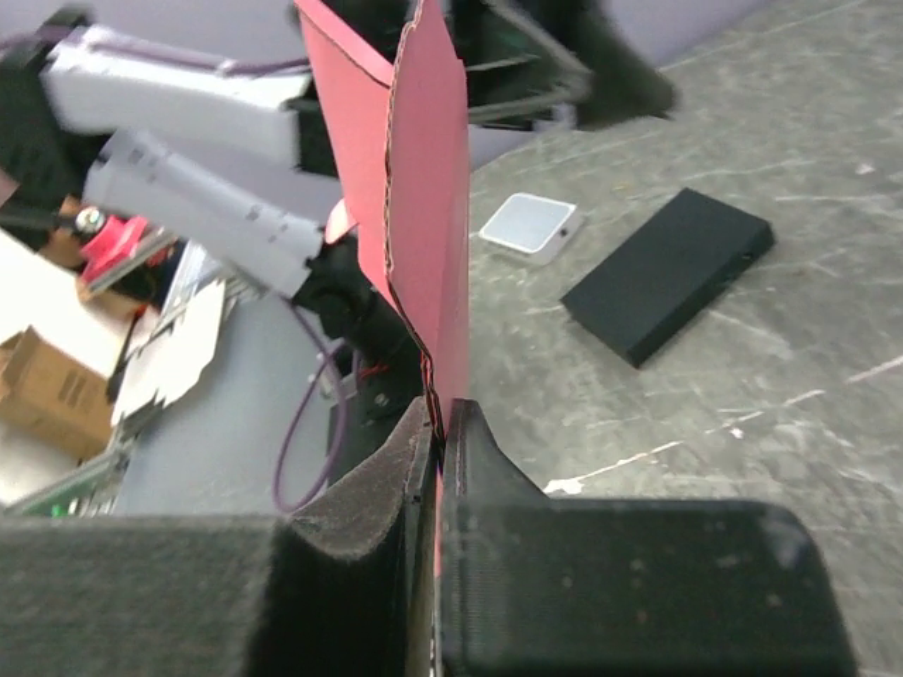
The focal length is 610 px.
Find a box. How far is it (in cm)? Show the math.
Position in the image: (33, 387)
Edge pixels: (27, 431), (71, 359)
Apparent span = sqrt((71 - 27)**2 + (431 - 359)**2) = 84 px
True span ~ 34.3 cm
Depth = focal length * true span / apparent span = 610 * 34.3 / 84 = 249.1 cm
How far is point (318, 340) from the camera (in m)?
0.77
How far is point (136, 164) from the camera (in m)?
0.51
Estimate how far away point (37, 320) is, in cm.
286.0
